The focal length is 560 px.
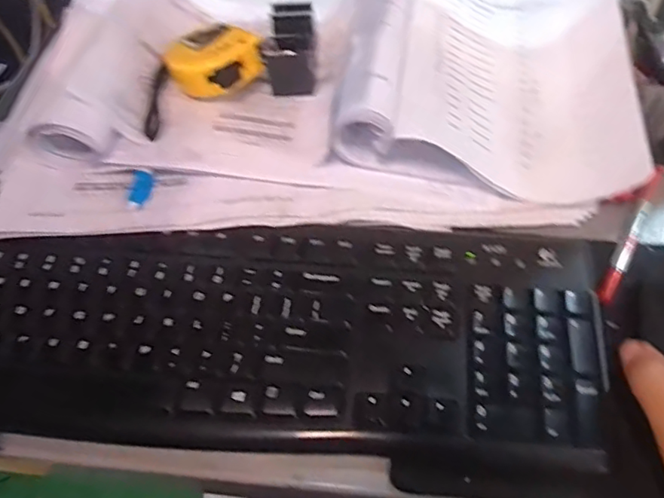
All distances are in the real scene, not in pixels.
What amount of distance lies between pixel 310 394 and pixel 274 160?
176 mm

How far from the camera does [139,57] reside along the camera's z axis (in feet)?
1.485

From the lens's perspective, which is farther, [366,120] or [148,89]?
[148,89]

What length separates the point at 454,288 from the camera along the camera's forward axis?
352mm

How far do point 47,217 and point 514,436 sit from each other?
33.5 cm

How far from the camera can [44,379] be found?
34.5cm

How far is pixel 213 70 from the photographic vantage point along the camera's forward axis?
432mm

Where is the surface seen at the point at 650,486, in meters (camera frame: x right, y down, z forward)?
(0.172, 0.128, 0.295)

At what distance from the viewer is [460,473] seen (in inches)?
12.19

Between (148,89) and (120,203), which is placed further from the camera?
(148,89)

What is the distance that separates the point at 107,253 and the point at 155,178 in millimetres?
66

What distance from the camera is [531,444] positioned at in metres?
0.305

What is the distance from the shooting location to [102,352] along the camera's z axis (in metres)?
0.346

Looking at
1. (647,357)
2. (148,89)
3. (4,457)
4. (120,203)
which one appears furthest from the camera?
(148,89)

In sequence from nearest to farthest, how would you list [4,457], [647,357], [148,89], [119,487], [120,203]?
[647,357], [4,457], [120,203], [148,89], [119,487]

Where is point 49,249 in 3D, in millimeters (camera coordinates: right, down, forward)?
(-189, 1, 387)

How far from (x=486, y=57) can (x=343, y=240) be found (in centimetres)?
24.1

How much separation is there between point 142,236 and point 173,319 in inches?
2.78

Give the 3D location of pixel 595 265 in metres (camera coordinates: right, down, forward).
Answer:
(0.175, 0.011, 0.365)

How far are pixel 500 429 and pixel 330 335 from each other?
11.1 cm

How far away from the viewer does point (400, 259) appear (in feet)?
1.199

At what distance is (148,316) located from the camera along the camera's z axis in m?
0.355
